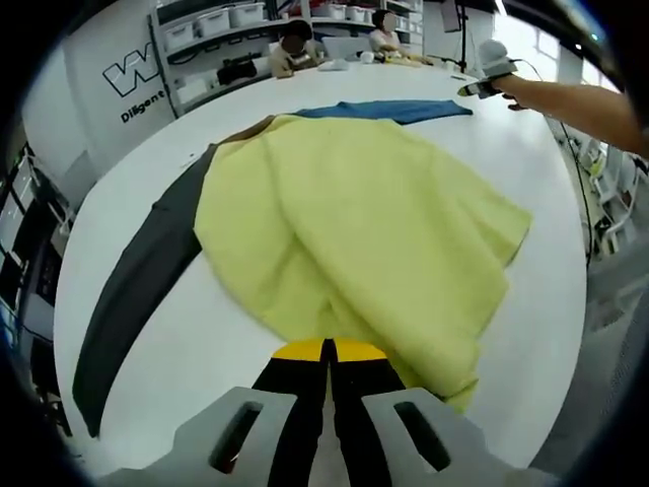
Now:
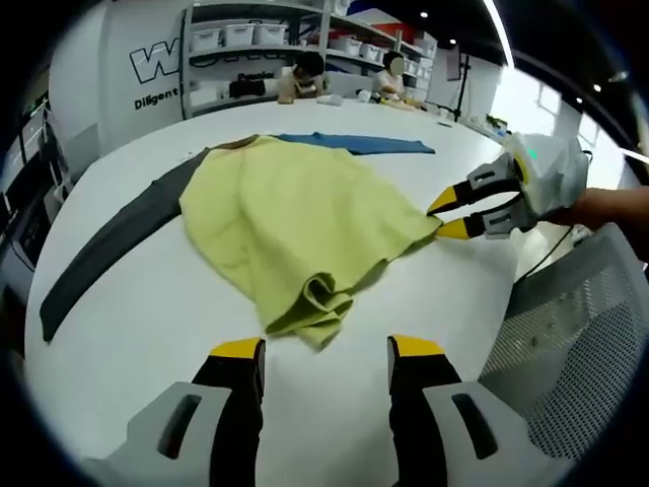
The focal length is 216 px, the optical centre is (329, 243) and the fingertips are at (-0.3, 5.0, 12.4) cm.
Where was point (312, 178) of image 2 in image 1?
[373, 165]
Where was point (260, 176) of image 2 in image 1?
[299, 168]
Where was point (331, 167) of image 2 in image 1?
[386, 146]
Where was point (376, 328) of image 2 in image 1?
[511, 380]
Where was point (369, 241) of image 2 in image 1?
[485, 254]
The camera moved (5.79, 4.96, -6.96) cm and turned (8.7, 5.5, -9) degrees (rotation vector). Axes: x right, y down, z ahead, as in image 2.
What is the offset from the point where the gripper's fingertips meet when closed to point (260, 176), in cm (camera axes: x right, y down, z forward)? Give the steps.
Match in image 1: (299, 168)
Lens distortion: too large to triangulate
Depth by eye ~ 28.2 cm
Right of the camera ~ -9.7 cm
Down from the camera ~ -9.5 cm
From the fingertips = (right, down, depth) - fingertips = (-9.7, -9.5, 28.2) - (-0.3, 5.0, 12.4) = (-9.4, -14.5, 15.8) cm
Between the fingers? no
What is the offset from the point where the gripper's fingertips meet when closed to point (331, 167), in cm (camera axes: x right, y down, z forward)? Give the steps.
Match in image 1: (386, 146)
Lens distortion: too large to triangulate
Depth by eye ~ 31.0 cm
Right of the camera ~ 0.3 cm
Down from the camera ~ -11.3 cm
From the fingertips = (right, down, depth) - fingertips = (0.3, -11.3, 31.0) - (-0.3, 5.0, 12.4) = (0.6, -16.3, 18.6) cm
Between the fingers? no
